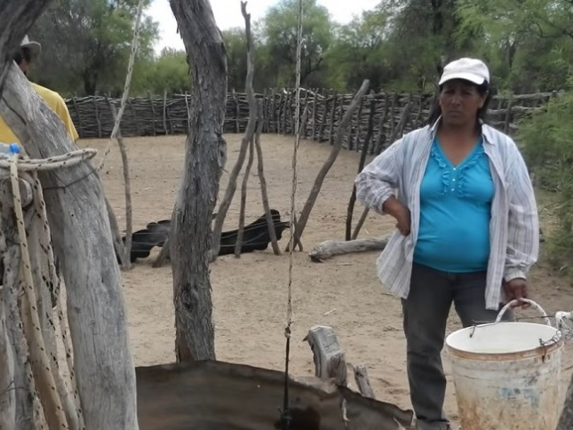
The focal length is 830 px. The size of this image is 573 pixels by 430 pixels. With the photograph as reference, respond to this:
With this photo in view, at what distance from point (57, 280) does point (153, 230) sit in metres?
6.32

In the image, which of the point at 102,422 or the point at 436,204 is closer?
the point at 102,422

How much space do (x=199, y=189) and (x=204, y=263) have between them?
13.9 inches

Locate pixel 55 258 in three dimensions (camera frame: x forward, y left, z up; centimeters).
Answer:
(242, 67, -12)

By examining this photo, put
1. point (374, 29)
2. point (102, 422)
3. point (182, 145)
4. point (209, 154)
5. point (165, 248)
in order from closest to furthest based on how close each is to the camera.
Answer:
point (102, 422)
point (209, 154)
point (165, 248)
point (182, 145)
point (374, 29)

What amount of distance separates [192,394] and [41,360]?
1.29 meters

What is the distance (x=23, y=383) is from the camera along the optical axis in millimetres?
2337

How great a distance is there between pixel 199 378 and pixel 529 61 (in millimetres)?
10556

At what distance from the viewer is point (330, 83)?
3378cm

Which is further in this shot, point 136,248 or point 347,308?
point 136,248

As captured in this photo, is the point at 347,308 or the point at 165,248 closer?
the point at 347,308

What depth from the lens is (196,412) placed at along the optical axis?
131 inches

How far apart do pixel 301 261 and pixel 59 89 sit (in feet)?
75.0

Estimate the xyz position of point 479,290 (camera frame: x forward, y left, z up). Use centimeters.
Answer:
(312, -73, -29)

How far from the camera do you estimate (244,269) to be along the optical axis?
764 cm

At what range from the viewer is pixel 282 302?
6487 millimetres

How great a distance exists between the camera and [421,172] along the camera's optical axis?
3.12 m

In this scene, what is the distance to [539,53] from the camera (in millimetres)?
11838

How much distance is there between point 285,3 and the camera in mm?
40325

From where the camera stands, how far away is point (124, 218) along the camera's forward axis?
10639 millimetres

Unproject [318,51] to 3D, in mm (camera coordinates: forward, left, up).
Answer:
(36414, -1403, 7147)

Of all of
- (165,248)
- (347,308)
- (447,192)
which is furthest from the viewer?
(165,248)

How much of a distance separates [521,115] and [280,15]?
98.3 feet
